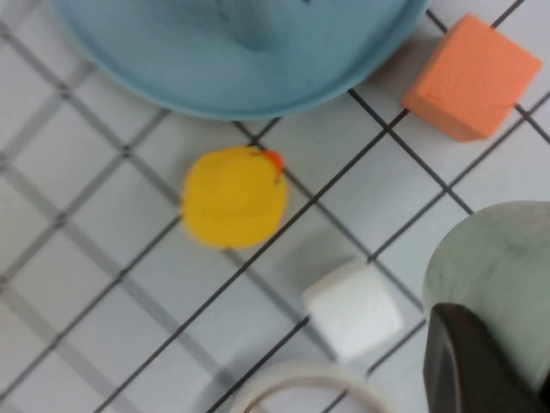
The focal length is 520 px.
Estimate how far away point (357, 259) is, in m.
0.25
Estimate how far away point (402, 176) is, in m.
0.26
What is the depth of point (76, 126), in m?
0.27
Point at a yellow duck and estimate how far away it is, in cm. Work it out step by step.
Location: (234, 196)
Edges: (182, 197), (287, 197)
Size in the image = 287 - 182 = 105 px
True size ≈ 4.9 cm
Depth = focal length * true size / size in the image = 520 * 4.9 / 105 = 24.3 cm
